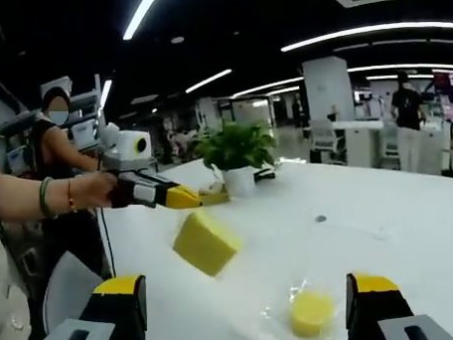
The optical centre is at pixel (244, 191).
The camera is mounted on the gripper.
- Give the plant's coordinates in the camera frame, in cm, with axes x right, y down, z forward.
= (-1.2, -17.2, 87.9)
